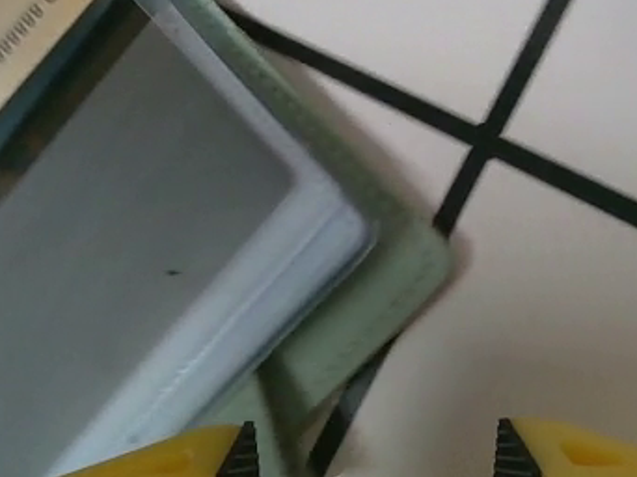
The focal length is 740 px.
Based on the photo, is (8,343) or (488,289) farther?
(8,343)

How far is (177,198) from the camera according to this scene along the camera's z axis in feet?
0.404

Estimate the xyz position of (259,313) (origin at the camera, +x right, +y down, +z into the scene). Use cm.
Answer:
(-0.9, 1.2, 11.6)

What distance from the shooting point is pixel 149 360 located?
0.122 metres

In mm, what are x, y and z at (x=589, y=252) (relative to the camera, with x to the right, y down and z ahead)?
(41, 2, 108)

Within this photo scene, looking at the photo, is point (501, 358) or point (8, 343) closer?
point (501, 358)

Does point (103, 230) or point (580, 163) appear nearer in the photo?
point (580, 163)

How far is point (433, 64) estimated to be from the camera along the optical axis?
0.120 m

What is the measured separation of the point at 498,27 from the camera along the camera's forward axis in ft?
0.380

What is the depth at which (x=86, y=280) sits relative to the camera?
5.13 inches

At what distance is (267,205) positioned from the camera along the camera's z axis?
0.115 metres

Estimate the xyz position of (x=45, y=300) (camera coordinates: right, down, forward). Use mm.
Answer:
(-48, 11, 134)

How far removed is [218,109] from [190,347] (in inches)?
1.53

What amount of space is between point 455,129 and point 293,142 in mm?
26

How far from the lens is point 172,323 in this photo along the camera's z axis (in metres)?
0.121

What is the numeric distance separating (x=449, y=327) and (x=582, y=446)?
3.7 centimetres

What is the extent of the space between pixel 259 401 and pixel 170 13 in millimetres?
68

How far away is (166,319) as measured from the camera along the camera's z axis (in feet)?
0.400

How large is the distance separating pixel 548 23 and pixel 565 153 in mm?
21

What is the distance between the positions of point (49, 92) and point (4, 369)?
0.168ft

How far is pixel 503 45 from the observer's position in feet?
0.378
